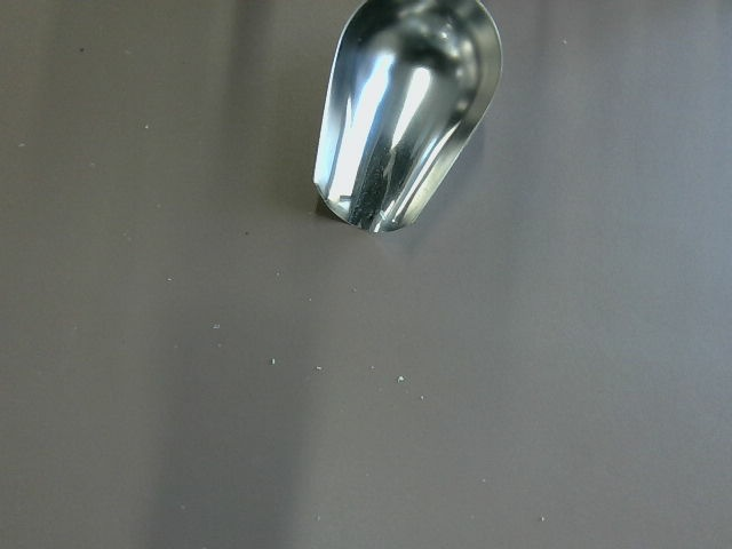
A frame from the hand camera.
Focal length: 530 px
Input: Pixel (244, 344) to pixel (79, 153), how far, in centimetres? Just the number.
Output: 16.6
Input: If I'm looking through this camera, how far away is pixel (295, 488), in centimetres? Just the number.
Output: 32.8
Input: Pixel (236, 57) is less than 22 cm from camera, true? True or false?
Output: False
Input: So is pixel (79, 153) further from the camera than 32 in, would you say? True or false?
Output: False
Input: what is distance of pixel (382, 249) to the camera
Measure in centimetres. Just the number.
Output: 33.9
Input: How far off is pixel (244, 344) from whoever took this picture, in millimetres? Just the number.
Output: 335
